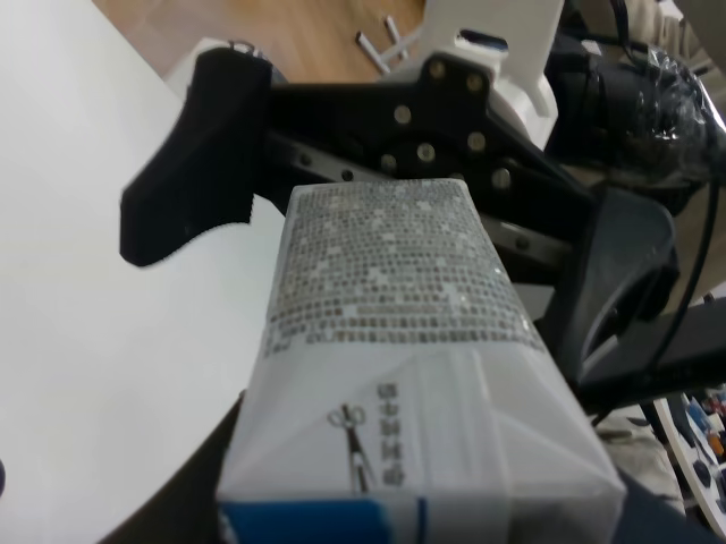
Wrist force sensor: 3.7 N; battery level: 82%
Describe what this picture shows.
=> A white package with a grey mosaic-like pattern and a scissors symbol is close to the camera in front of black robotic gripper parts, with a white surface to the left and a cluttered area to the right.
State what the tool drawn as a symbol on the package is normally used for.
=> Scissors are normally used for cutting things such as paper or packaging.
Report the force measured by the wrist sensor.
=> The wrist force sensor reads 3.7 N.
Let me know the depth of the carton at pixel x=398, y=340. In centimetres, please.
=> 9.1 centimeters
How far apart are the carton at pixel x=398, y=340 and the surface at x=202, y=145 in real space, point to point? In centimetres, please.
=> 11.3 centimeters
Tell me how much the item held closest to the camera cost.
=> The photo doesn't show a price, so I can't tell what it cost.
